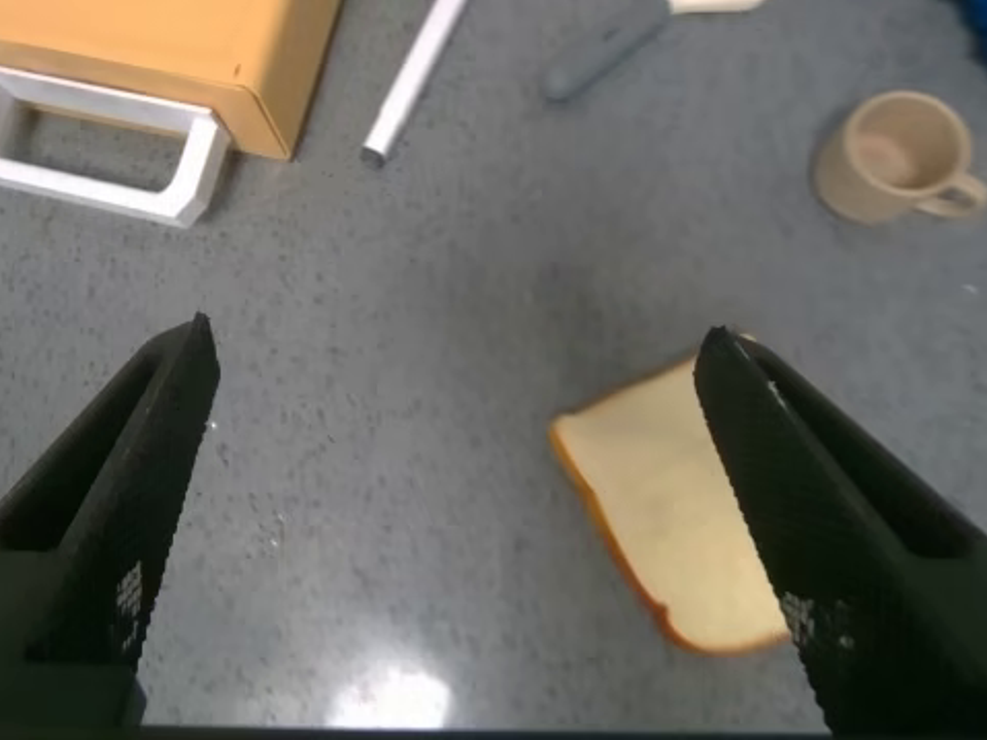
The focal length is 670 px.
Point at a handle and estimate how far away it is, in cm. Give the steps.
Location: (5, 87)
Opposite edges: (73, 200), (96, 87)
Size in the image = √((96 − 73)² + (200 − 87)²) = 115 px
Real size ≈ 6.0 cm
Depth = focal length × real size / size in the image = 670 × 6.0 / 115 = 35.0 cm
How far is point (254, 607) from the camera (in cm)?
34.6
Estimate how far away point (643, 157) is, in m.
0.366
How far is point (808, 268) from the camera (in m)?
0.349
